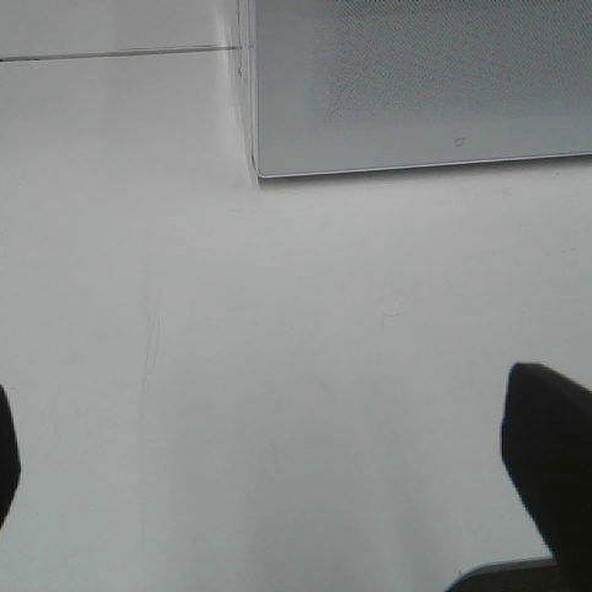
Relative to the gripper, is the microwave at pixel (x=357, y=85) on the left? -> no
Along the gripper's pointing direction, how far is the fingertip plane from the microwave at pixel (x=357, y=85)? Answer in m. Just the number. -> 0.380
